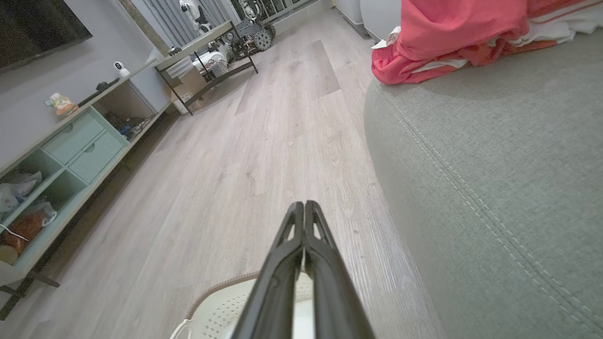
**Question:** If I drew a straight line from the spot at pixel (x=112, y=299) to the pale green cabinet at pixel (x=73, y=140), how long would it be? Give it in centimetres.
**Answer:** They're about 102 centimetres apart.

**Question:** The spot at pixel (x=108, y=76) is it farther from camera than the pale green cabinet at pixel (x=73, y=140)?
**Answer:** yes

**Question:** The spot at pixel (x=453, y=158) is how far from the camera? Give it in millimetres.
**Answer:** The camera is 251 millimetres from the spot at pixel (x=453, y=158).

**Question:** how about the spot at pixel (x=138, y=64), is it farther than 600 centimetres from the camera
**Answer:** no

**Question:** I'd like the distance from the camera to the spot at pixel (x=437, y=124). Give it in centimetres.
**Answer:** I'd estimate 29 centimetres.

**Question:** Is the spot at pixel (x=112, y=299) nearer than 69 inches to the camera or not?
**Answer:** yes

